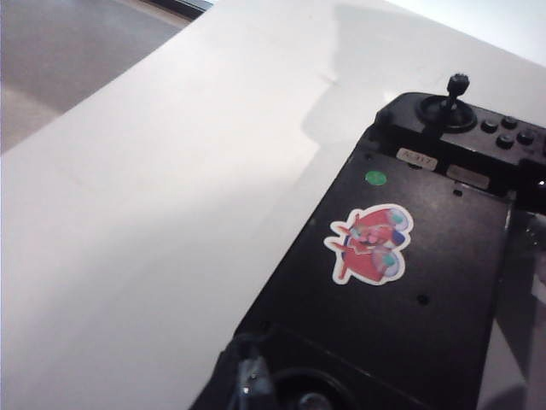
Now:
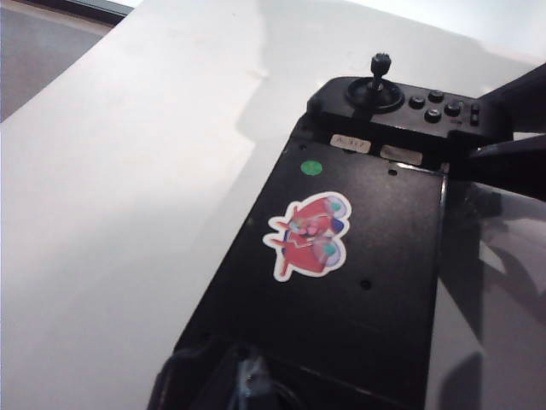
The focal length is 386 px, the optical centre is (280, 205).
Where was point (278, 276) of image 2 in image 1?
[337, 279]
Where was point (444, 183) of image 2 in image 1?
[509, 210]
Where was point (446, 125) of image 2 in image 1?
[517, 153]
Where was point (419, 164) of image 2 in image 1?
[485, 188]
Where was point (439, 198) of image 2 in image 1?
[503, 225]
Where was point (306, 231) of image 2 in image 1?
[367, 239]
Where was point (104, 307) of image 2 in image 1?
[167, 283]
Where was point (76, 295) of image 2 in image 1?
[143, 268]
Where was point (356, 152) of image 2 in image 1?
[422, 168]
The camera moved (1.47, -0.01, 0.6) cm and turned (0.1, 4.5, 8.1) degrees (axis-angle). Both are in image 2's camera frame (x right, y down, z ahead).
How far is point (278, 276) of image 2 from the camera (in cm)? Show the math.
Match in image 1: (337, 279)
Lens distortion: small
Corrected for the turn = (337, 279) rotated by (-0.1, -4.5, -8.1) degrees = (316, 272)
Parallax in x = 316 - 278 = 38 px
Pixels from centre = 316 - 280 = 36 px
Depth = (focal length * move right - pixels from centre * move ahead) / parallax = (386 * 1.47 - 36 * 0.6) / 38 = (567.42 - 21.6) / 38 = 545.82 / 38 = 14.4 cm
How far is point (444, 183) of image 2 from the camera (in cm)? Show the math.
Match in image 1: (509, 210)
Lens distortion: small
Corrected for the turn = (509, 210) rotated by (-0.1, -4.5, -8.1) degrees = (468, 182)
Parallax in x = 468 - 444 = 24 px
Pixels from centre = 468 - 280 = 188 px
Depth = (focal length * move right - pixels from centre * move ahead) / parallax = (386 * 1.47 - 188 * 0.6) / 24 = (567.42 - 112.8) / 24 = 454.62 / 24 = 18.9 cm
